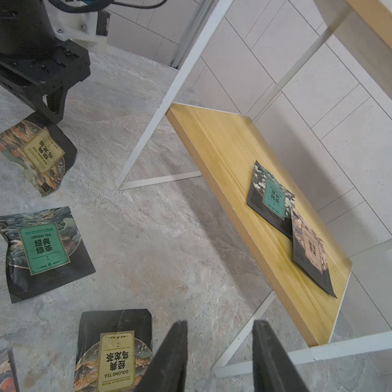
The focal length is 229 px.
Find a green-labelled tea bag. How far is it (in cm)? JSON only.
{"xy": [43, 248], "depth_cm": 25.7}
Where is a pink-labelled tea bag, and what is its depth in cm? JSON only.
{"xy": [311, 248], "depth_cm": 28.3}
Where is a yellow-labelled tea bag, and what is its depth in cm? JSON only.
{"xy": [115, 351], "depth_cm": 24.5}
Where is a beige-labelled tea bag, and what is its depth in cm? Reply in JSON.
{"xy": [35, 153], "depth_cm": 26.9}
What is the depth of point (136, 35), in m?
0.65
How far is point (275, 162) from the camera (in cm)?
38.8
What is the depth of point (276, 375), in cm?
6.5
